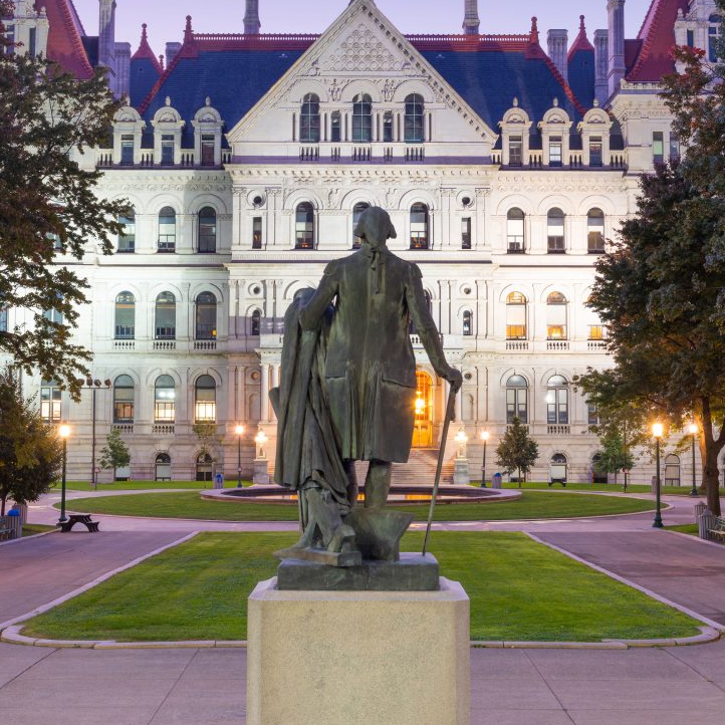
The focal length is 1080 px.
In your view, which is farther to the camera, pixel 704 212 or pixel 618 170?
pixel 618 170

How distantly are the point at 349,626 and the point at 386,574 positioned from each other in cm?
44

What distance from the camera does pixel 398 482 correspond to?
53.1 metres

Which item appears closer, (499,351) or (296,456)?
(296,456)

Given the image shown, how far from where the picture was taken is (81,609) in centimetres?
1702

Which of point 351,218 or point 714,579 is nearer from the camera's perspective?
point 714,579

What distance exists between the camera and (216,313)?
69795 mm

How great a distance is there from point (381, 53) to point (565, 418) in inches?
1000

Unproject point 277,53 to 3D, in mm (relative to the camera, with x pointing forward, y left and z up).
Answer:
(76121, 6006, 21858)

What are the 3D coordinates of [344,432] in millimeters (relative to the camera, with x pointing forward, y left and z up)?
(7912, 129, -513)

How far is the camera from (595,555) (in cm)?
2569

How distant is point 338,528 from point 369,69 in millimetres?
61147

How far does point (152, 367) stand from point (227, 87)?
20.4m

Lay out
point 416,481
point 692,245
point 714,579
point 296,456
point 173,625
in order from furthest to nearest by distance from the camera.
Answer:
point 416,481 > point 692,245 > point 714,579 > point 173,625 > point 296,456

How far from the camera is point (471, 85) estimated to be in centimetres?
7308

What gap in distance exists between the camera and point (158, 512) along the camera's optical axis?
4013cm

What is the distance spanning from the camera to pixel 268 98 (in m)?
65.6

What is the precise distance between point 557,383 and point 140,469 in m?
26.9

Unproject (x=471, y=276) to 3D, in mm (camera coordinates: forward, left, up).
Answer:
(65867, -6668, 5255)

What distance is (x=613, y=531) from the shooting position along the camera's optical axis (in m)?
32.8

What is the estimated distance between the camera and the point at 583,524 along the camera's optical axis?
118 feet

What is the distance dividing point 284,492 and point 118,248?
2834 centimetres

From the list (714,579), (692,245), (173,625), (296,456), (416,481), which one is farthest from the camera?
(416,481)
